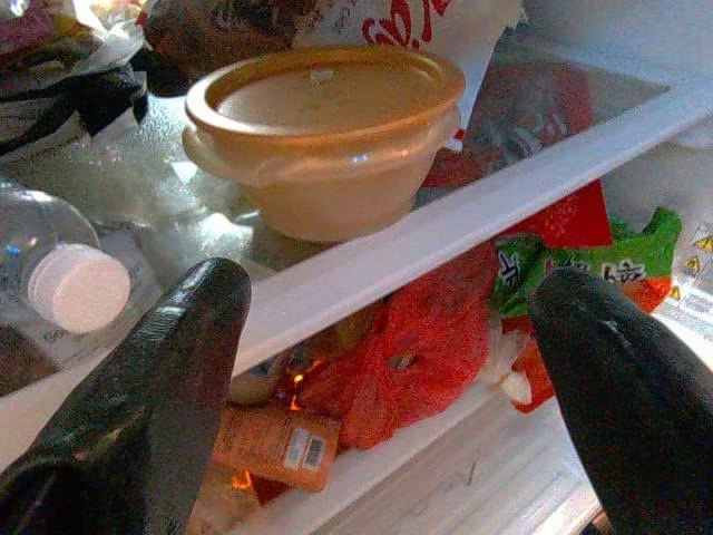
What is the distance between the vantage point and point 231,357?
0.298 feet

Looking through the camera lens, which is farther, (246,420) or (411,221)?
(246,420)

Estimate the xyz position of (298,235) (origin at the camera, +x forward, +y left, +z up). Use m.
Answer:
(0.220, 0.030, 0.015)

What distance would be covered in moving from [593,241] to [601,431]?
31.6 centimetres

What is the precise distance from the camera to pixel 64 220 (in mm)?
171

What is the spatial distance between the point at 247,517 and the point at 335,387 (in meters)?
0.110

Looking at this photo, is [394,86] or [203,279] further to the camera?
[394,86]

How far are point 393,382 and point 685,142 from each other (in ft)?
0.910

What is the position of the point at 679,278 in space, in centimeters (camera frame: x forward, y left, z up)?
(43.4, -30.8, -1.1)

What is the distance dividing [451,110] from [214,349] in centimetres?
19.0

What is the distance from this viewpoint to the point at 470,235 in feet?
0.768

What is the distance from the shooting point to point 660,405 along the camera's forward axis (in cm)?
6.2

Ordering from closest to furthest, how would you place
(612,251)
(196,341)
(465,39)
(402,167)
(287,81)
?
(196,341), (402,167), (287,81), (465,39), (612,251)

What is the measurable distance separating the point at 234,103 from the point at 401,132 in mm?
90

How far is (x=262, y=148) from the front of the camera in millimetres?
184

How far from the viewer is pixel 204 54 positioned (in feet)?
1.005

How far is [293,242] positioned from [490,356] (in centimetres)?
20.9

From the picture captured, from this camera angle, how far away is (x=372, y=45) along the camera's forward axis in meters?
0.274

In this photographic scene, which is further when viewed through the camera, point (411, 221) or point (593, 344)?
point (411, 221)

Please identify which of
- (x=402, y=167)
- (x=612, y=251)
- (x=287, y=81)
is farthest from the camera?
(x=612, y=251)

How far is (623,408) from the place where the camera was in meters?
0.069

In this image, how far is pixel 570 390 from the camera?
8.4cm

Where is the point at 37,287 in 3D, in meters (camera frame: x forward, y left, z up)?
(0.159, 0.114, -0.007)
